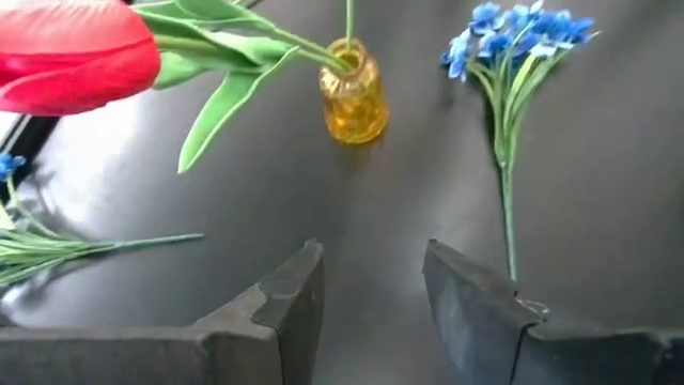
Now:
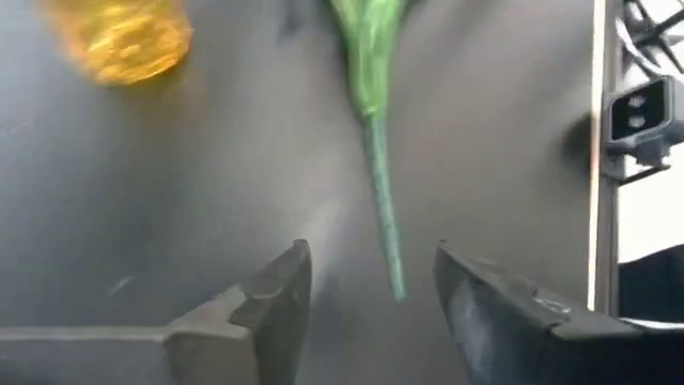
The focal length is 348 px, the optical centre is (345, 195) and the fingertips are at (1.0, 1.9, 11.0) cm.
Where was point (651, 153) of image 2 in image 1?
out of view
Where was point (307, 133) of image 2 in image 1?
[457, 176]
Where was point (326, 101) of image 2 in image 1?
[472, 154]
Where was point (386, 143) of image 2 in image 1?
[511, 189]
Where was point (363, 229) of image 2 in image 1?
[491, 242]
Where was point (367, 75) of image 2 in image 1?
[503, 139]
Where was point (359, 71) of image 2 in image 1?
[498, 136]
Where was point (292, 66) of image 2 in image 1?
[449, 131]
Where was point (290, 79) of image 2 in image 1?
[447, 140]
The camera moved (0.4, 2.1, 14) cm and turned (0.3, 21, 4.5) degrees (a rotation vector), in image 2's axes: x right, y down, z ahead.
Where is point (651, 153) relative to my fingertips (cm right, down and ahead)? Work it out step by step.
Match in image 1: out of view, so can't triangulate
Depth: about 25.4 cm
Right of the camera: about 22.7 cm
Down from the camera: about -3.1 cm
Offset = (right, down, depth) - fingertips = (22.7, -3.1, 25.4) - (1.0, 1.9, 11.0) = (21.7, -5.0, 14.4) cm
Would the fingertips close on that exact spot? no
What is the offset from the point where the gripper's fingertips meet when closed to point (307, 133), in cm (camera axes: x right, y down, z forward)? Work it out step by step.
Match in image 1: (457, 176)
Lens distortion: small
With the camera's turn undone = (457, 176) rotated by (-0.3, -21, -4.5) degrees = (324, 175)
Disparity in y = 175 - 133 = 42 px
Pixels from centre = 175 - 195 = -20 px
Depth = (focal length * move down - pixels from centre * move ahead) / disparity = (348 * 2.1 - (-20) * 14) / 42 = (730.8 - (-280)) / 42 = 1010.8 / 42 = 24.1 cm
Right of the camera = (x - centre x) * depth / focal length = (307 - 345) * 24.1 / 348 = -2.6 cm
Down from the camera = (y - centre y) * depth / focal length = (133 - 195) * 24.1 / 348 = -4.3 cm
Offset = (right, down, depth) - fingertips = (-2.6, -4.3, 24.1) - (1.0, 1.9, 11.0) = (-3.6, -6.2, 13.1) cm
Would the fingertips close on that exact spot? no
